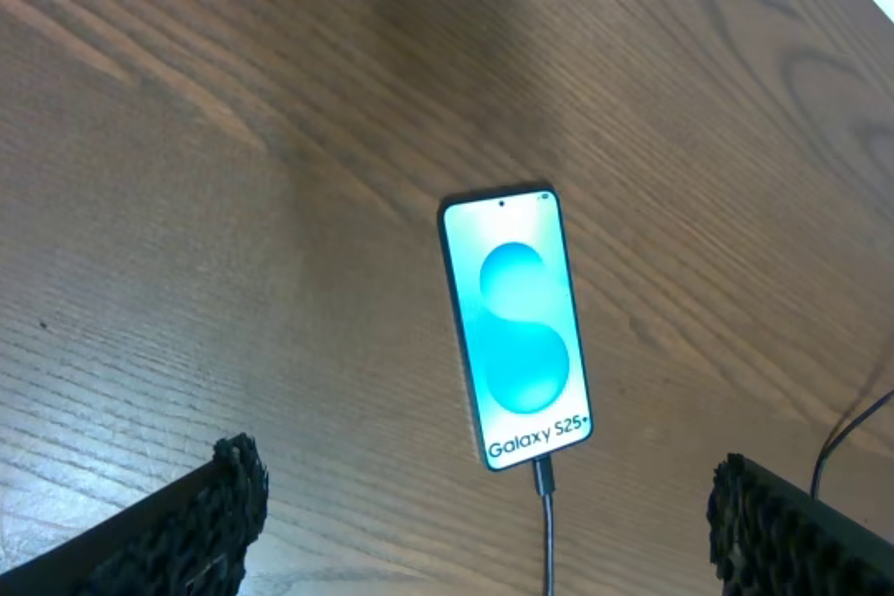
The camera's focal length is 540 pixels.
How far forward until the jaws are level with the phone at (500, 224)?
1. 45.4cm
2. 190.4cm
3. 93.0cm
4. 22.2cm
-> 4
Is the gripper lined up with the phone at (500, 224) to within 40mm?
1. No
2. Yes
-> 2
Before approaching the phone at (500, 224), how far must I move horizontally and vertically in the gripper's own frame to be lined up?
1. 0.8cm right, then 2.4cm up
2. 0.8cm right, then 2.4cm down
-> 2
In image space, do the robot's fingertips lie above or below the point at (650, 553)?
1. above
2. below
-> 1
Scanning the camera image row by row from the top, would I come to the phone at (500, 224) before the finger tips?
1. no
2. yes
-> 2
